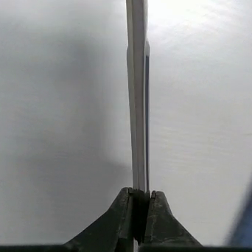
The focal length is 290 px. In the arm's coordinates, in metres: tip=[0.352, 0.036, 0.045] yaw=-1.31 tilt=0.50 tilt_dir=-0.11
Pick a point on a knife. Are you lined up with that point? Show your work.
Knife: at (137, 96)
Going straight down, the gripper lands at: (135, 167)
Error right in the picture ≈ 0.003 m
Error up in the picture ≈ 0.045 m
Picture right, in the arm's axes = (cos(yaw), sin(yaw)) = (cos(-1.31), sin(-1.31)) = (0.258, -0.966)
Picture up, in the arm's axes = (-sin(yaw), cos(yaw)) = (0.966, 0.258)
Move = error right × picture right + error up × picture up = 0.003 × (0.258, -0.966) + 0.045 × (0.966, 0.258) = (0.044, 0.009) m
Target = tip + move = (0.352, 0.036) + (0.044, 0.009) = (0.396, 0.045) m
Distance to move = √(0.044² + 0.009²) = 0.045 m
Lined up (within 0.02 m)? 0.045 ≥ 0.02, so no
